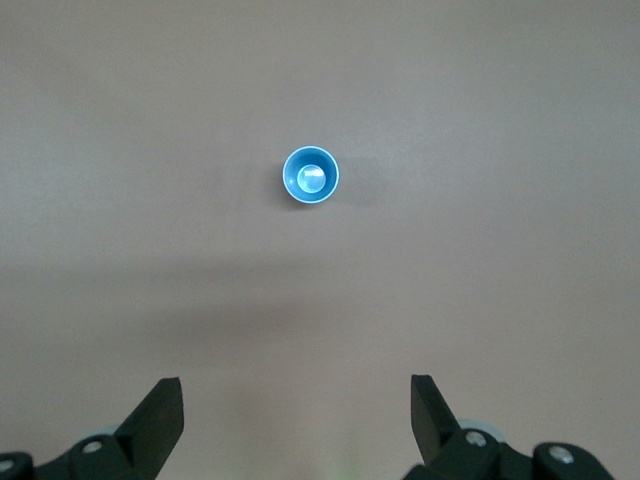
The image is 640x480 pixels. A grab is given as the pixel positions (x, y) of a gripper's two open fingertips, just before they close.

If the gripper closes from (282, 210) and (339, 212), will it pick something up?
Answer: No

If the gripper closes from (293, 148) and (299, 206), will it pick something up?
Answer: Yes

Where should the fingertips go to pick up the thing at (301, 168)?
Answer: [[282, 164], [340, 167]]

